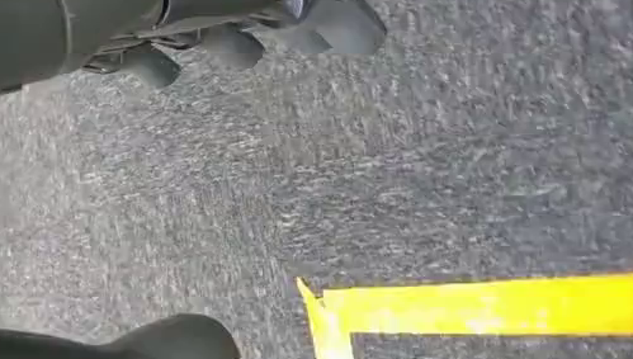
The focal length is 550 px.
[request] The spot at pixel (75, 269) vs the spot at pixel (369, 275), which is nearer the lens?
[reply] the spot at pixel (369, 275)
[request] Find the distance between the spot at pixel (462, 133) and the camera.
[reply] approximately 67.4 cm
[request] The spot at pixel (369, 275) and the spot at pixel (462, 133): distance?
[reply] approximately 22.7 cm
[request] Depth-wise, which is further back, the spot at pixel (95, 256) or the spot at pixel (490, 19)?
[reply] the spot at pixel (95, 256)
[request] Camera-to-spot at pixel (591, 132) range?
[reply] approximately 60.5 cm
